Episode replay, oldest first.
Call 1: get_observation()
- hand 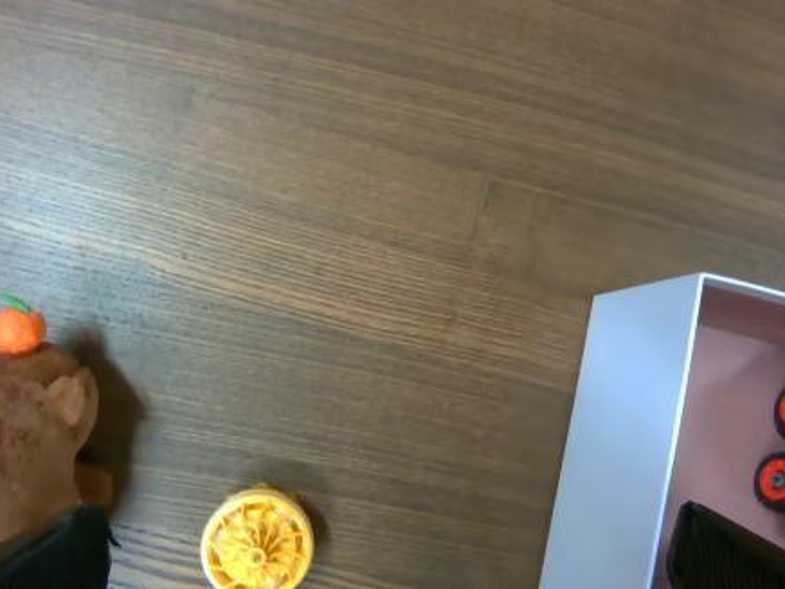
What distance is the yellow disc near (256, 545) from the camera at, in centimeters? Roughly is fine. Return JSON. {"value_cm": 27}
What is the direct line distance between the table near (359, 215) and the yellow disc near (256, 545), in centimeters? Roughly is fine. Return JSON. {"value_cm": 17}
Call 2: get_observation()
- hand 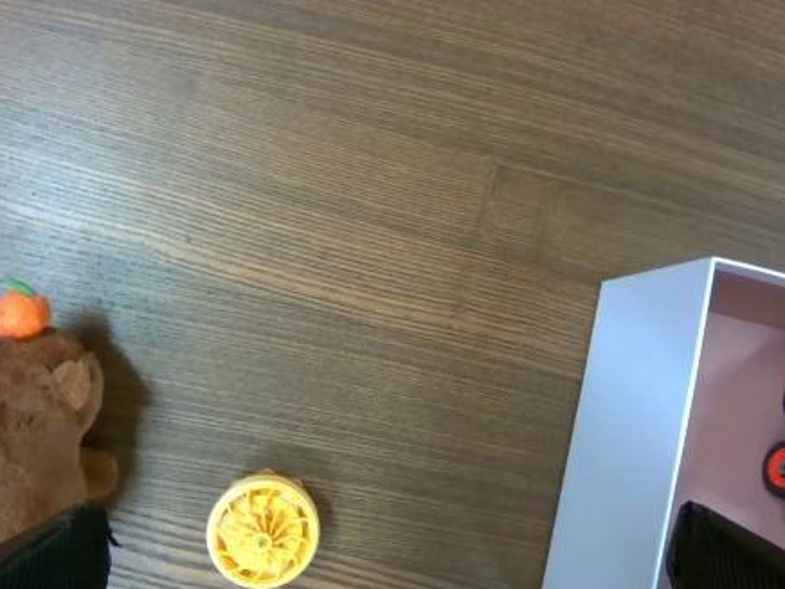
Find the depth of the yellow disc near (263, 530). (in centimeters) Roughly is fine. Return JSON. {"value_cm": 27}
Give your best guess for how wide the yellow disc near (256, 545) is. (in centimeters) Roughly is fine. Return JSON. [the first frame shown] {"value_cm": 5}
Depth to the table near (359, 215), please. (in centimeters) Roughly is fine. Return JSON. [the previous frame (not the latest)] {"value_cm": 31}
